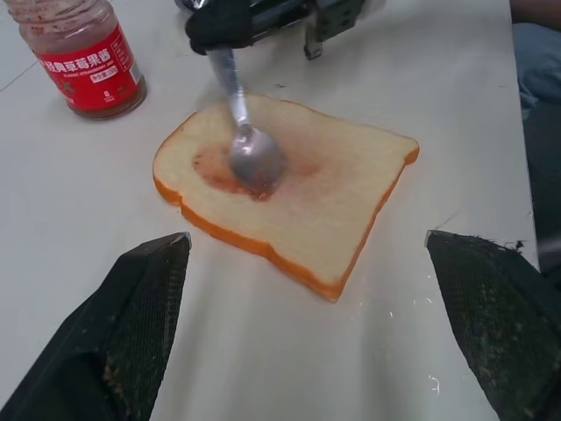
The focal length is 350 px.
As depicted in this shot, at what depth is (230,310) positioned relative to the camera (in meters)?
0.168

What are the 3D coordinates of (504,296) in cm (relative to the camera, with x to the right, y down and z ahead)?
(4.5, 1.7, 6.8)

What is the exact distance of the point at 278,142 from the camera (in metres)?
0.216

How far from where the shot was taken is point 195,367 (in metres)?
0.153

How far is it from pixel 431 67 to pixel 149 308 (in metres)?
0.283

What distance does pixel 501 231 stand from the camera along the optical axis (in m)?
0.187

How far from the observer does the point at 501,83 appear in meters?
0.260

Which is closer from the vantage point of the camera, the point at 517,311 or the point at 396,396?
the point at 517,311

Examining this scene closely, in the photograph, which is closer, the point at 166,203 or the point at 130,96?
the point at 166,203

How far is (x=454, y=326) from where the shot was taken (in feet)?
0.288

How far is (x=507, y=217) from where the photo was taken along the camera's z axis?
0.628 ft

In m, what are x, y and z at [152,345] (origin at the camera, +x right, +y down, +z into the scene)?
(-0.027, 0.028, 0.073)

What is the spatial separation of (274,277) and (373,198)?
0.227 feet

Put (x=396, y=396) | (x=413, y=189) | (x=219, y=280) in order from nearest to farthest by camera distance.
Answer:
(x=396, y=396)
(x=219, y=280)
(x=413, y=189)

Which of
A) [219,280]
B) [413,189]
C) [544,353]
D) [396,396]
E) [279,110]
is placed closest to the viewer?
[544,353]

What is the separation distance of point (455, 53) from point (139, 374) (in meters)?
0.323

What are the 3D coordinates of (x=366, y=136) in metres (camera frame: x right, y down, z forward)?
(0.054, -0.047, 0.218)

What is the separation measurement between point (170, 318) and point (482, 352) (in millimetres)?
73

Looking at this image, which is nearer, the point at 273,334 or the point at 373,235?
the point at 273,334

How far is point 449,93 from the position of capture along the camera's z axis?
25.5 centimetres

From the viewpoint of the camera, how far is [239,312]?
0.546ft

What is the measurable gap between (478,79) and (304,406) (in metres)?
0.261
